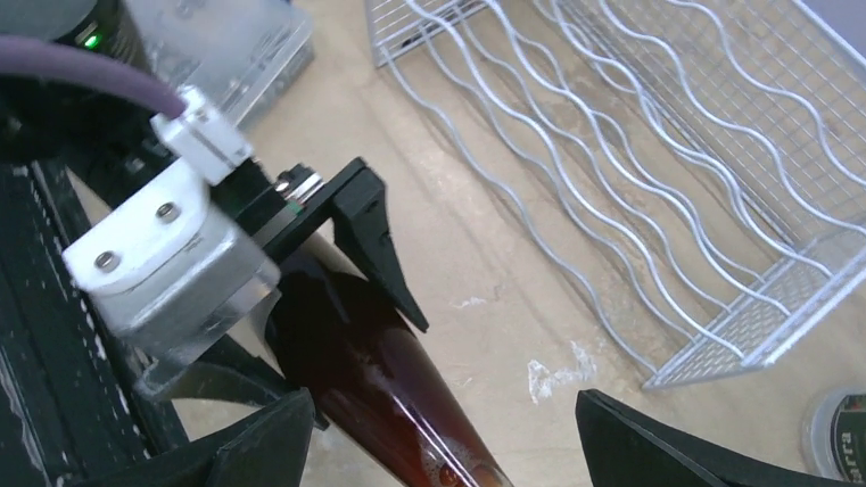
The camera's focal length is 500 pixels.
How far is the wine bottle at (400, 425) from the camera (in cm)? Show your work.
Real size ~ 4.9 cm
Edges: (371, 455), (444, 381)
Size in the image = sqrt((444 - 371)**2 + (455 - 381)**2) = 104 px
Depth = focal length * real size / size in the image = 500 * 4.9 / 104 = 23.6 cm
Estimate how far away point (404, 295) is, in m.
0.267
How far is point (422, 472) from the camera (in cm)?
21.6
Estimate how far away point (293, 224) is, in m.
0.192
